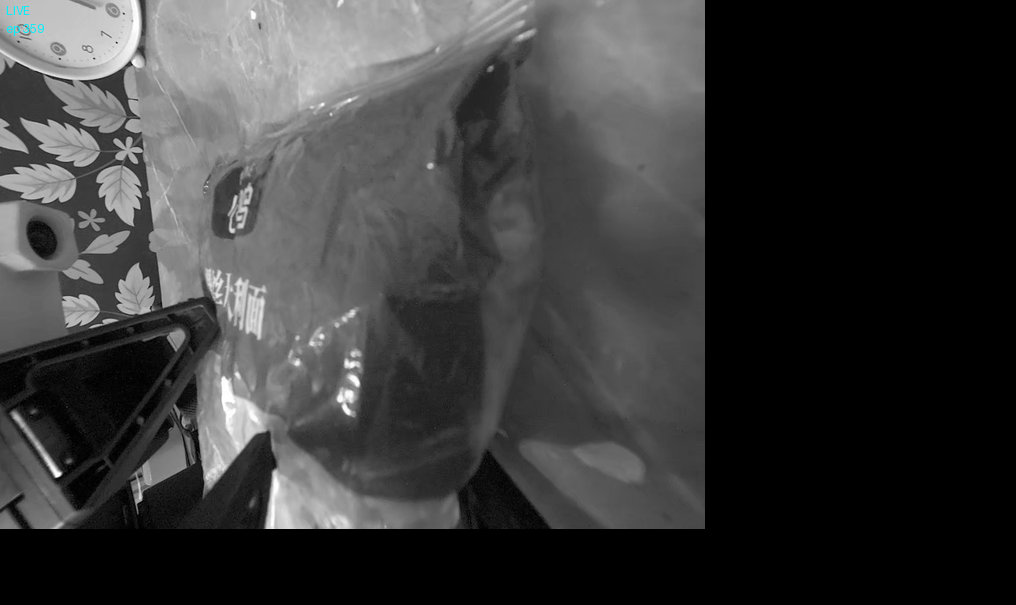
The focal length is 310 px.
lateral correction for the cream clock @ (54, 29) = Left
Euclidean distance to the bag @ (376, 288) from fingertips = 5.5 cm
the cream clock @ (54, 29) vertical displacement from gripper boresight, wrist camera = Up 13.9 cm
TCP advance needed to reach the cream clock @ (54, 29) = 26.6 cm
